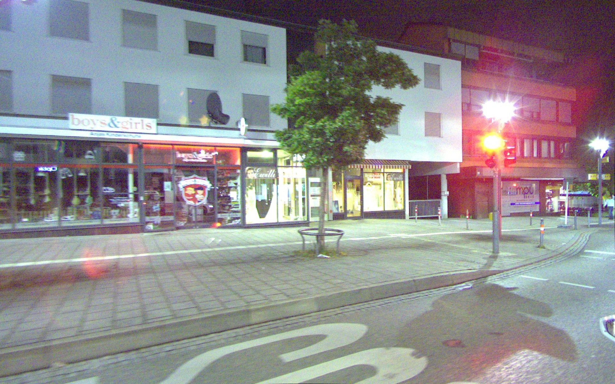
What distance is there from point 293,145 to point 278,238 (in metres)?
3.01

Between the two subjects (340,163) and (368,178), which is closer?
(340,163)

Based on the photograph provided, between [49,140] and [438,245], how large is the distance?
42.0ft

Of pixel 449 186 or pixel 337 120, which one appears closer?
pixel 337 120

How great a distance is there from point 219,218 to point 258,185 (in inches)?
119

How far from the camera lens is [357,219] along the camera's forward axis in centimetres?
1650

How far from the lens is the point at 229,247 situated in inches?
328

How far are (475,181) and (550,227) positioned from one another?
21.0 ft

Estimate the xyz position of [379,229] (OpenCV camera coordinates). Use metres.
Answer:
(2.79, 1.36, 12.70)

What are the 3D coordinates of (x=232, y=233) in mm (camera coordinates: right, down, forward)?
(-2612, 1248, 10582)

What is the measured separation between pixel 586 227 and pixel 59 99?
25615mm

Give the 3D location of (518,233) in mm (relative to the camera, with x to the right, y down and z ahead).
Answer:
(8825, 1571, 13326)

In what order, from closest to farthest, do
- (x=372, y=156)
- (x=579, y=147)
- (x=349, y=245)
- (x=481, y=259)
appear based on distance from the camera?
(x=481, y=259), (x=349, y=245), (x=372, y=156), (x=579, y=147)

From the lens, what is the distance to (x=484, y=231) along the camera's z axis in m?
13.5

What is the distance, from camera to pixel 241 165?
12.1 meters

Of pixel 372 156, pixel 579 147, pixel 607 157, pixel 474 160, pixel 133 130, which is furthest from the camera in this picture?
pixel 579 147

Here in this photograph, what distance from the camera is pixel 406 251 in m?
8.30

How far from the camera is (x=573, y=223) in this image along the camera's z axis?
61.7 feet

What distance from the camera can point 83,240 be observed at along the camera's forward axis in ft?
28.9

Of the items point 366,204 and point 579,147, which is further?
point 579,147

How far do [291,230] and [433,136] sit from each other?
12.9 metres

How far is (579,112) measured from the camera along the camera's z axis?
29.5m

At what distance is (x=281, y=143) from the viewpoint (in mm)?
8291
